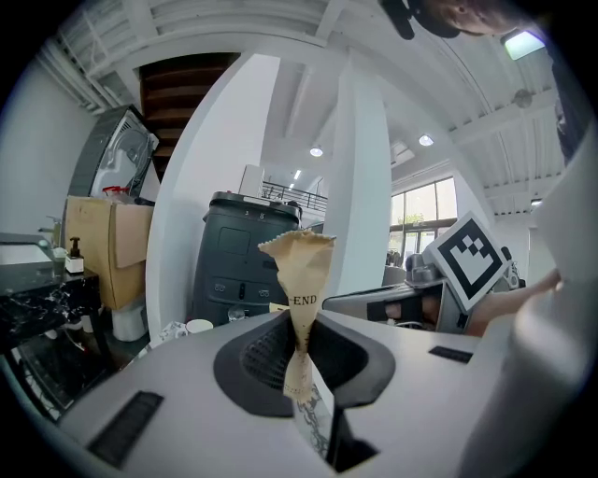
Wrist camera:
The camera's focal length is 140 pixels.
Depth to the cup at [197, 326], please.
30.3 centimetres
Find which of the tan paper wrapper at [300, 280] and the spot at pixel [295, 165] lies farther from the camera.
the spot at pixel [295, 165]
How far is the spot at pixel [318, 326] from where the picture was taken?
8.4 centimetres
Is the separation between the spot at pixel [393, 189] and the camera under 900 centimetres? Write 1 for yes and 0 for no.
1
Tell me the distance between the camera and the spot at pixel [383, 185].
53.3 centimetres
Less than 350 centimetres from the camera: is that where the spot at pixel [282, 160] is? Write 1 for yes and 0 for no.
0
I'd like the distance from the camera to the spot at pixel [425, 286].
9.8 centimetres
